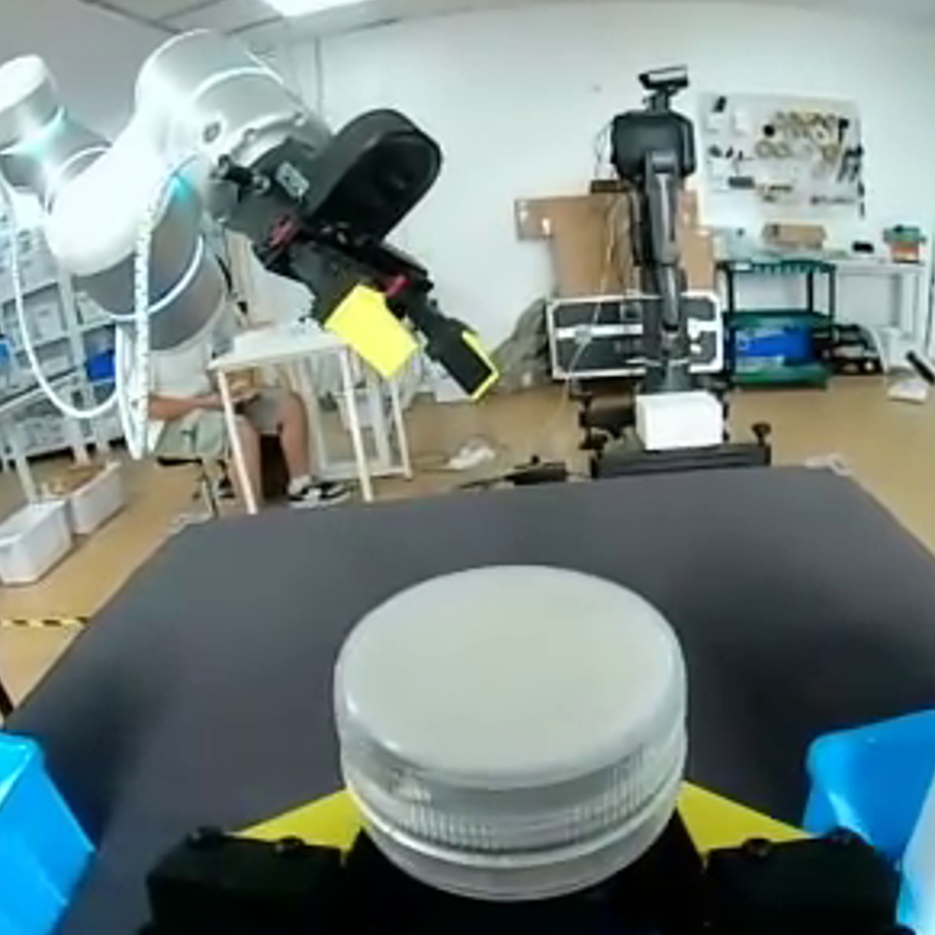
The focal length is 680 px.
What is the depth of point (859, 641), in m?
0.388
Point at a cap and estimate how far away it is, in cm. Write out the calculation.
Pixel: (509, 698)
Opposite edges: (338, 732), (682, 732)
Size in the image = 682 − 338 = 344 px
Actual size ≈ 4.0 cm
Distance = focal length × actual size ÷ size in the image = 680 × 4.0 ÷ 344 = 7.9 cm
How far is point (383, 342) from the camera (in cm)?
29.3
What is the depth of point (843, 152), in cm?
361.6
